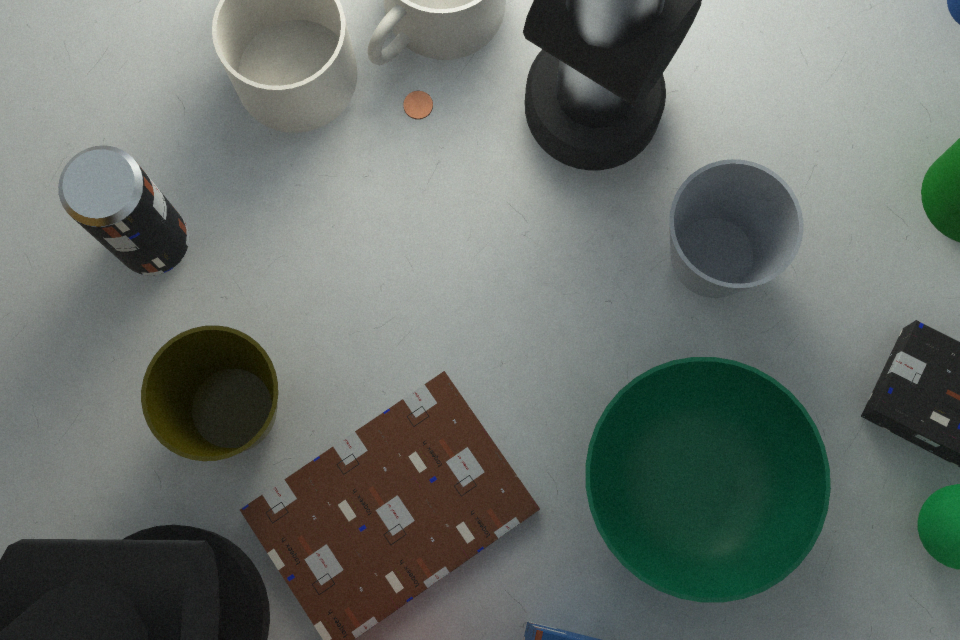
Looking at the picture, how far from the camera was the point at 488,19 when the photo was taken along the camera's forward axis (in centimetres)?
90.5

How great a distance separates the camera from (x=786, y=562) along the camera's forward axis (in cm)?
81.2

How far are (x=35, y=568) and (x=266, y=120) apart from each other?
0.38 metres

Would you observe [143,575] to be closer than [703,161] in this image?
Yes

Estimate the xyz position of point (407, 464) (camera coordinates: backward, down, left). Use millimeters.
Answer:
(-867, 100, 50)

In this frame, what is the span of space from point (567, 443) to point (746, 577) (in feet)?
0.50

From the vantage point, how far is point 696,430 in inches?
34.51

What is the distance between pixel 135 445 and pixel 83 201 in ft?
0.63

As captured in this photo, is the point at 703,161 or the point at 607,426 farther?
the point at 703,161

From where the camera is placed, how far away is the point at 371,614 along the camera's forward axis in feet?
2.78

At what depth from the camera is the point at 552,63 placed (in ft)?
2.96

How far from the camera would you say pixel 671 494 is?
86.9 centimetres

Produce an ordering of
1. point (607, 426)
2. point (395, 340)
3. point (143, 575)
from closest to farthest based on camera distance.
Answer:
point (143, 575), point (607, 426), point (395, 340)

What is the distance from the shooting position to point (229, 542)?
0.85 meters

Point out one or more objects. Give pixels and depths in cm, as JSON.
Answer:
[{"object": "coin", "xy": [418, 105], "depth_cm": 93.1}, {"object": "mug", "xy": [436, 28], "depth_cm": 88.9}]

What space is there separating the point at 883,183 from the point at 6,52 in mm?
659

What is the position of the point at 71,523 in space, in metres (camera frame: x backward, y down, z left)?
(-0.871, 0.141, 0.283)

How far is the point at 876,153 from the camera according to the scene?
92.4cm
